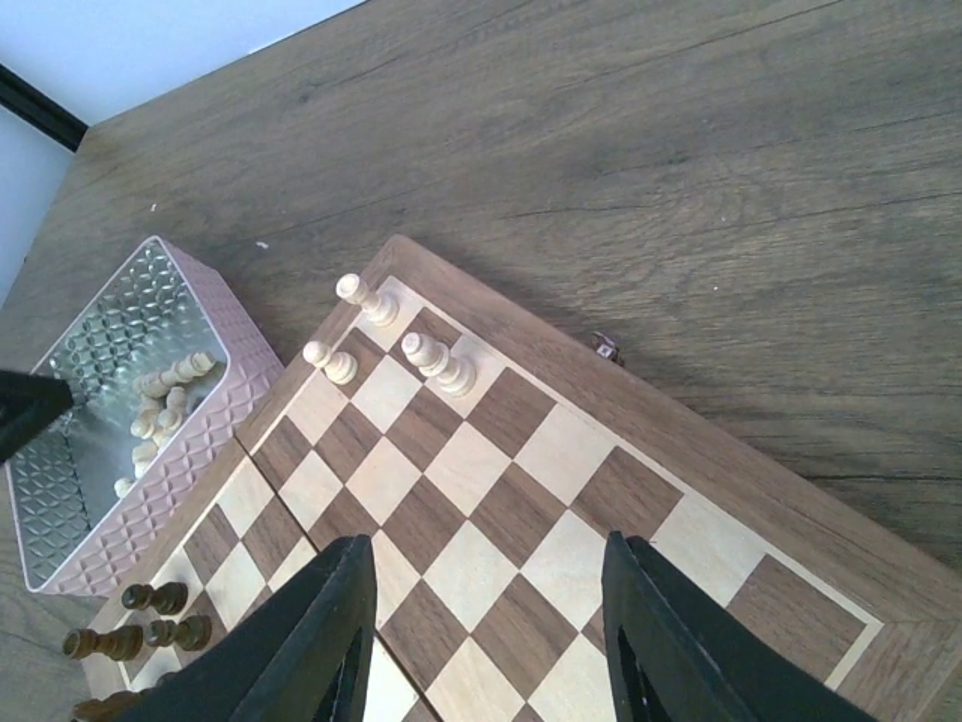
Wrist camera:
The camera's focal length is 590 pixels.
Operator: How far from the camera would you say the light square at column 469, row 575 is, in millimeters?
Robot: 227 millimeters, roughly.
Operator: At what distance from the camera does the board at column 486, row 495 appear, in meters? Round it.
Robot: Roughly 0.24 meters from the viewpoint.
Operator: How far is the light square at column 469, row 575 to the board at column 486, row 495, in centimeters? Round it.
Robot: I'd say 3 centimeters.
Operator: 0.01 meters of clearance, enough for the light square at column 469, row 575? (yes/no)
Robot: no
